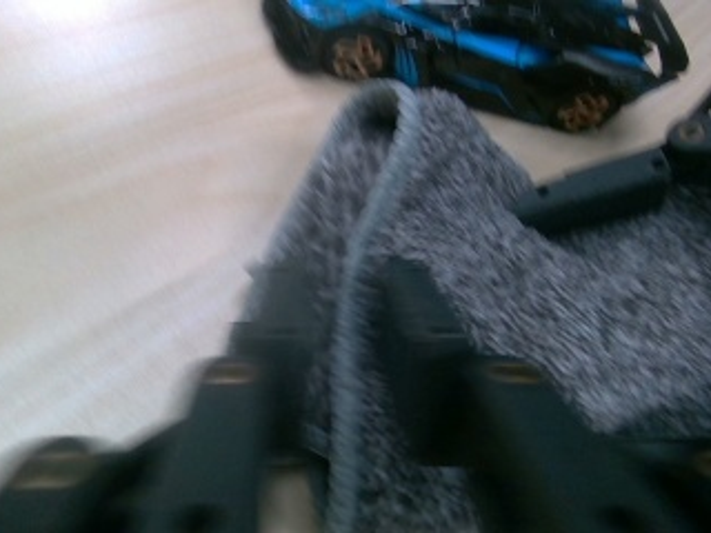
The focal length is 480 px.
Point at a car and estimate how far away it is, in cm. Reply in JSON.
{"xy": [547, 61], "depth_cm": 16.4}
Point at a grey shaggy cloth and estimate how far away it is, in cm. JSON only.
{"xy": [616, 303], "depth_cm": 10.4}
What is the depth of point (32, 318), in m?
0.113
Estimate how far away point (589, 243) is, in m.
0.118
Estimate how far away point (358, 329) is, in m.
0.090
